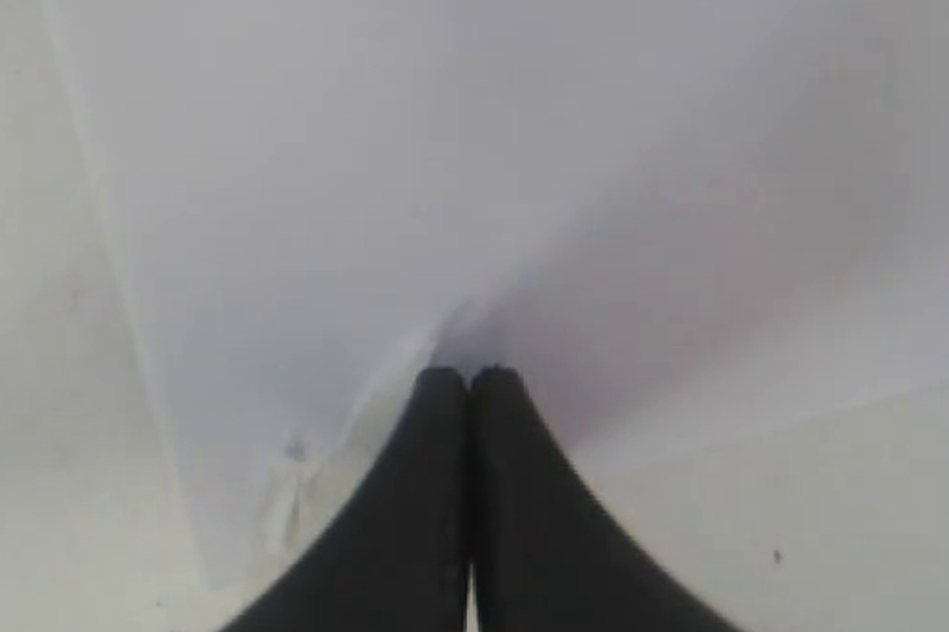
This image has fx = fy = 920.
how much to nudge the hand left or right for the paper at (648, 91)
Right: 0.024m
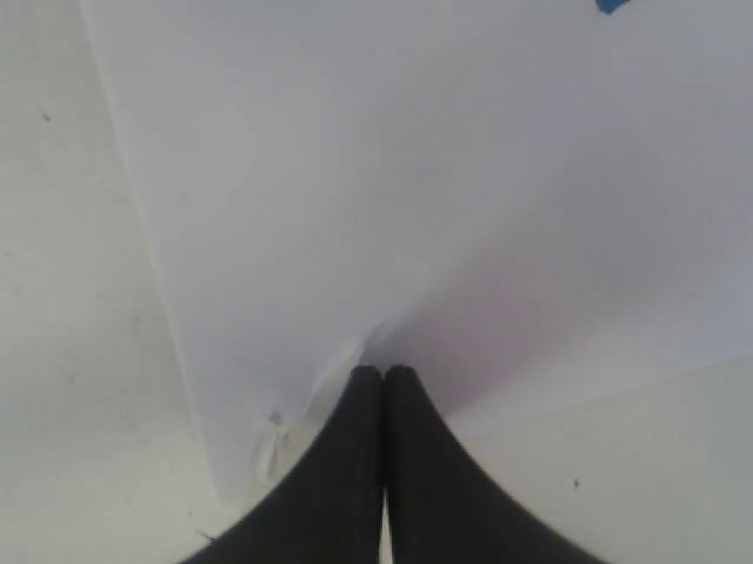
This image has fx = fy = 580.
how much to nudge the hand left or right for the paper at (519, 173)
Right: 0.030m
